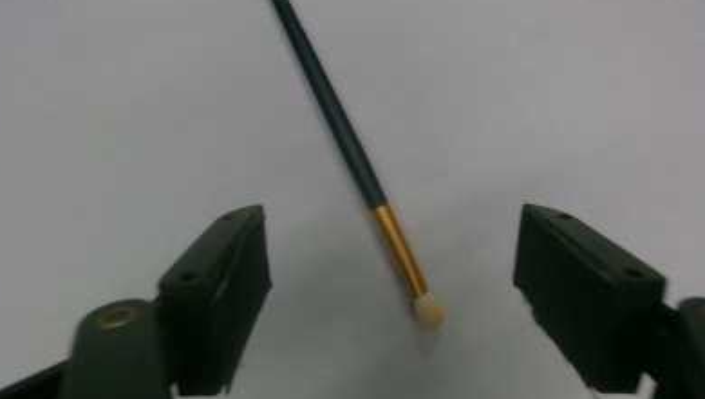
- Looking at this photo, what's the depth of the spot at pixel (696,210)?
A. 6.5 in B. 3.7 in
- A.
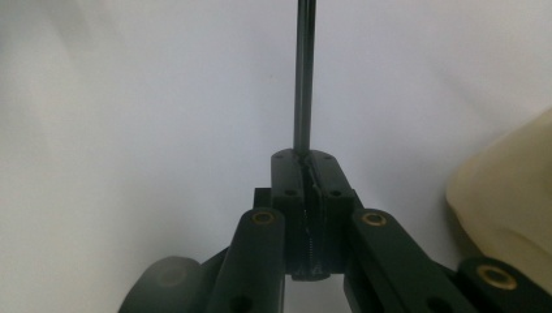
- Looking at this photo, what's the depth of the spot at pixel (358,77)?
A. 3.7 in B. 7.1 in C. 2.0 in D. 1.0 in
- B.
